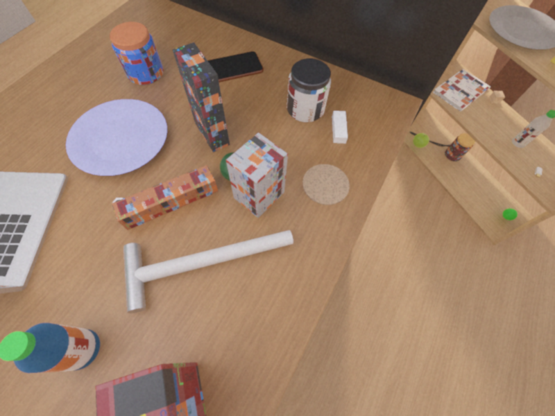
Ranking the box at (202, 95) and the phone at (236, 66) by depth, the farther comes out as the phone.
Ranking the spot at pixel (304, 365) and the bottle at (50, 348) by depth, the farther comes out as the spot at pixel (304, 365).
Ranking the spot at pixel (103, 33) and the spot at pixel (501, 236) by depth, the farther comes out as the spot at pixel (501, 236).
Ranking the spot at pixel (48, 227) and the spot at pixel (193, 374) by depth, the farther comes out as the spot at pixel (48, 227).
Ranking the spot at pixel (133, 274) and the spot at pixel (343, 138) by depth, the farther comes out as the spot at pixel (343, 138).
